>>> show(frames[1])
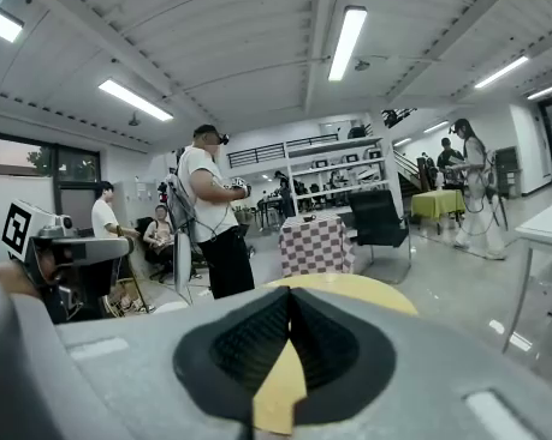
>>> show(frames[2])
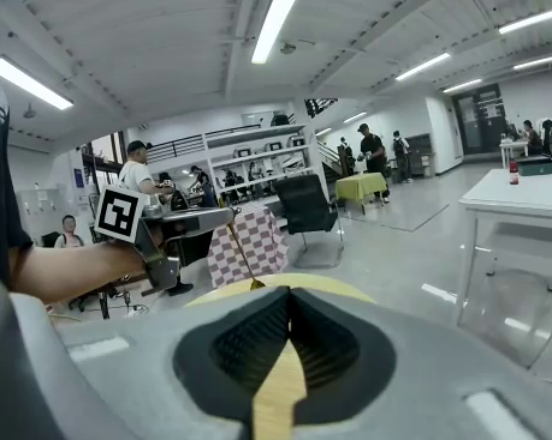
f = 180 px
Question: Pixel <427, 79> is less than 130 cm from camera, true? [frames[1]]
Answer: No

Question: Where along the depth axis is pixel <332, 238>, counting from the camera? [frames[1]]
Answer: Around 176 cm.

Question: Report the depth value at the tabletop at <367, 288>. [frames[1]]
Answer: Its depth is about 61 cm.

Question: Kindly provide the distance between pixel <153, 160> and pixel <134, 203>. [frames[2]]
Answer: 594 cm or so.

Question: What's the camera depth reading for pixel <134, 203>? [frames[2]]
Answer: I'd estimate 20 cm.

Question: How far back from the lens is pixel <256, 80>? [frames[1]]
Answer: Around 240 cm.

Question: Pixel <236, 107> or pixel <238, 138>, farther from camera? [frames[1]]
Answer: My answer is pixel <238, 138>.

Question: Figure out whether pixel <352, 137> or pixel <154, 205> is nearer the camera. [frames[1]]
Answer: Pixel <352, 137>, I think.

